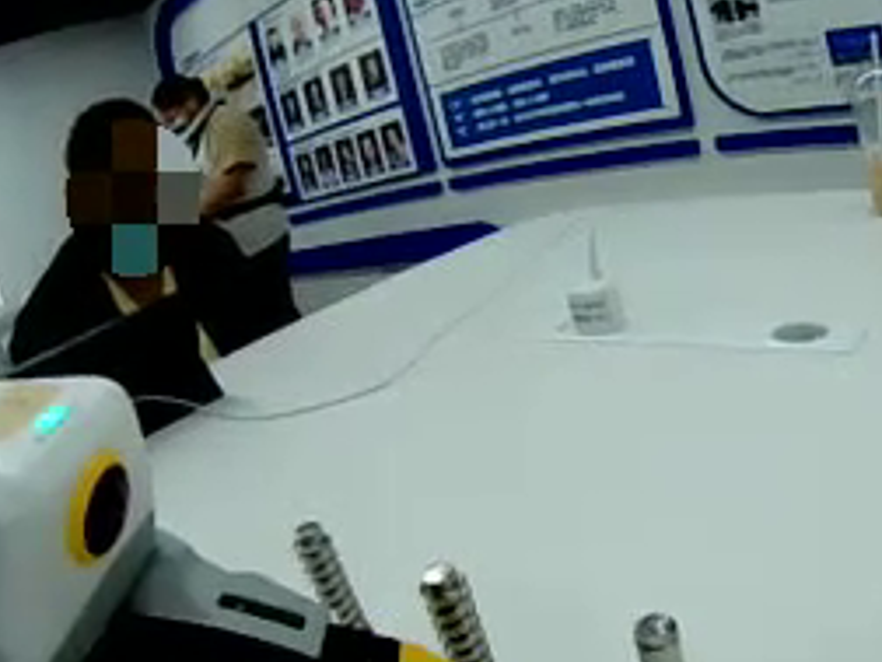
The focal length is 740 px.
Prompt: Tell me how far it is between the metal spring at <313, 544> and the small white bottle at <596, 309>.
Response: 361 mm

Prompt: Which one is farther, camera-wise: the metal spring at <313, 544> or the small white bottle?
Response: the small white bottle

